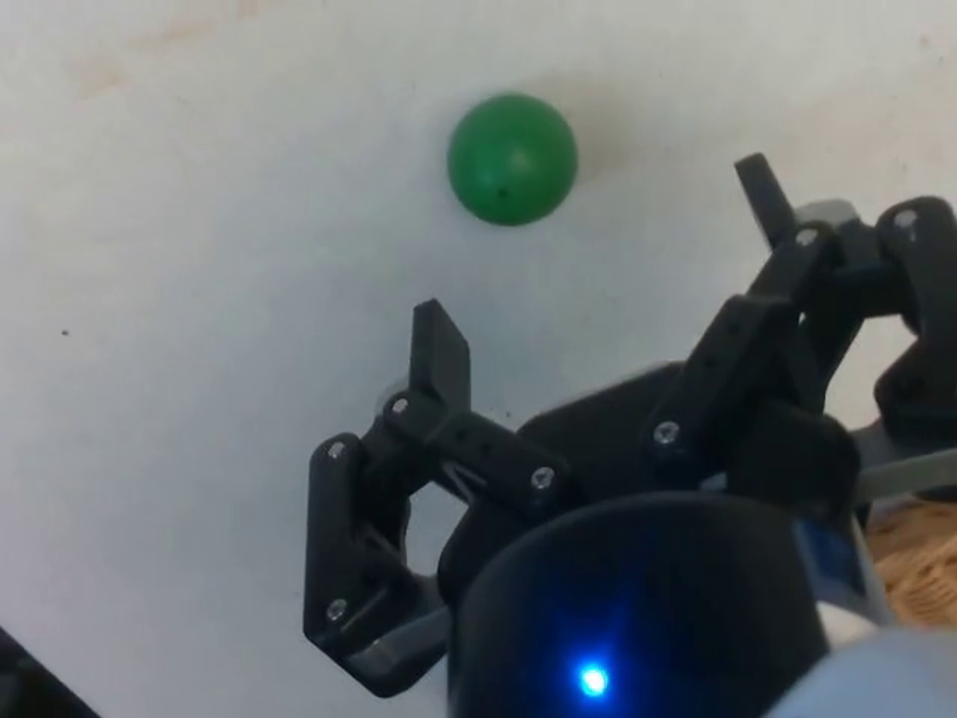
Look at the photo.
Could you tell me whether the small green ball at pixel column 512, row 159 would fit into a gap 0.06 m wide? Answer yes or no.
Yes
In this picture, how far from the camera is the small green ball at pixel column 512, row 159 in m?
About 0.286 m
